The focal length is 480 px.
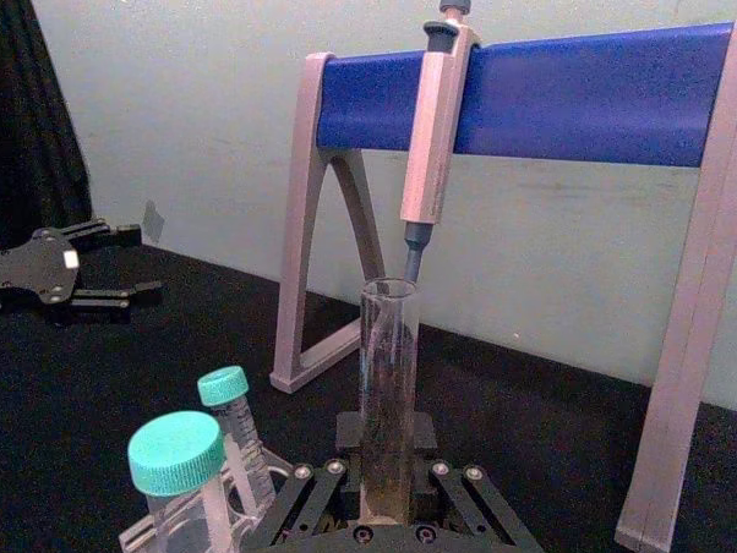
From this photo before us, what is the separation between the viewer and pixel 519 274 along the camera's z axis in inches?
17.66

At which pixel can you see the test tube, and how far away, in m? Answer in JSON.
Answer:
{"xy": [388, 385], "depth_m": 0.131}

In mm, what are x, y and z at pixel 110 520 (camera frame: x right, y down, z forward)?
(-161, 153, 296)

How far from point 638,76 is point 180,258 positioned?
0.690m

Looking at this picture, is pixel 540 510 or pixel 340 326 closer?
pixel 540 510

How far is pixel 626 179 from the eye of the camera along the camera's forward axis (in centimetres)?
37.3

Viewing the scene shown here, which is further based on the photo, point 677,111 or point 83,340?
point 83,340

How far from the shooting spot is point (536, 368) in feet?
1.431

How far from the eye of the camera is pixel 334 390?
0.420m

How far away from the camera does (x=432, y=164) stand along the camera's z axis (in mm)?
294

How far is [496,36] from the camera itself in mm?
393

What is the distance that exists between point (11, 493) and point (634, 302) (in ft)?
1.586

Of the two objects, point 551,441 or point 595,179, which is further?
point 595,179

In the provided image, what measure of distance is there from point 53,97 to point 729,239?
3.281ft

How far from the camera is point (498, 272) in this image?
46.0 centimetres

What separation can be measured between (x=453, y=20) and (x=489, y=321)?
0.950ft

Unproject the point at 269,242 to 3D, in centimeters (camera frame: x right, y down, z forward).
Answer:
(-13.4, -4.6, 65.2)

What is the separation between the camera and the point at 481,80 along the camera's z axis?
0.297 meters
